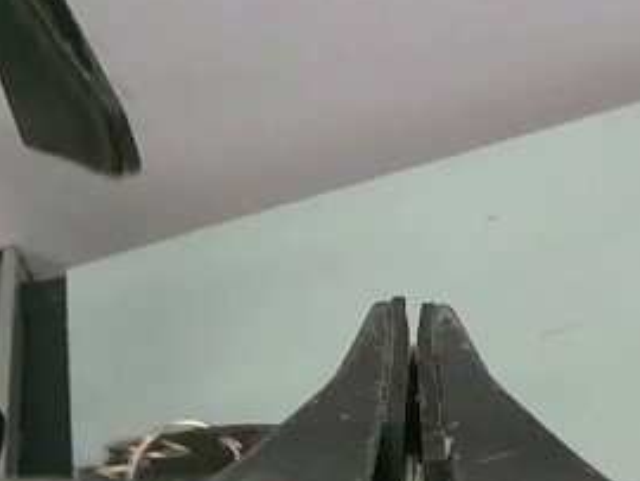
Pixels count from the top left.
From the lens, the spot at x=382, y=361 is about 5 inches away.
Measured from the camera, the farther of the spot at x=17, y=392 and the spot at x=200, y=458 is the spot at x=17, y=392.
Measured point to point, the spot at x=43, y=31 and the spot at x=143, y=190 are 25 inches apart.
